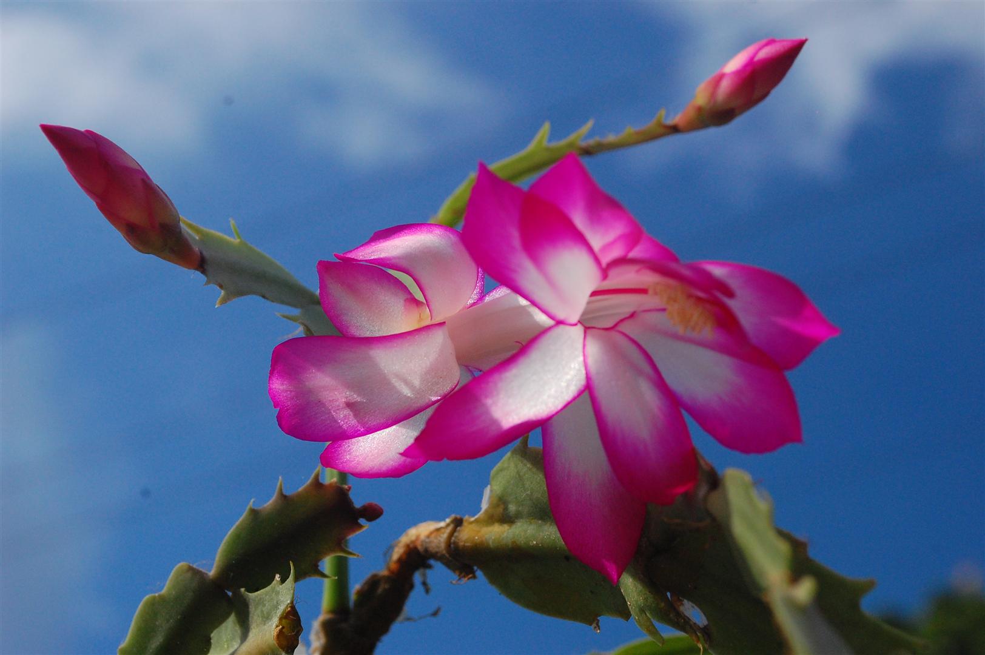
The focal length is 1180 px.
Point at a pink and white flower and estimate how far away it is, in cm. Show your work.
Position in the image: (620, 358)
Edge pixels: (466, 214), (770, 450)
Size in pixels = sqrt((770 - 466)^2 + (450 - 214)^2) = 385 px
True size: about 4.3 cm
Distance from the camera = focal length * true size / size in pixels = 1180 * 4.3 / 385 = 13.2 cm
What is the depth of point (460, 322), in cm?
15.3
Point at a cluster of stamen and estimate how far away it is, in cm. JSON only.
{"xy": [683, 307], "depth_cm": 13.2}
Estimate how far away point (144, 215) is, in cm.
18.1
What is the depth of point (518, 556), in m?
0.183
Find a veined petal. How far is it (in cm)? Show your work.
Position in the image: (588, 493)
Edge pixels: (563, 411), (618, 580)
Size in pixels = sqrt((618 - 563)^2 + (580 - 411)^2) = 178 px
True size: about 2.1 cm
Distance from the camera = focal length * true size / size in pixels = 1180 * 2.1 / 178 = 13.9 cm
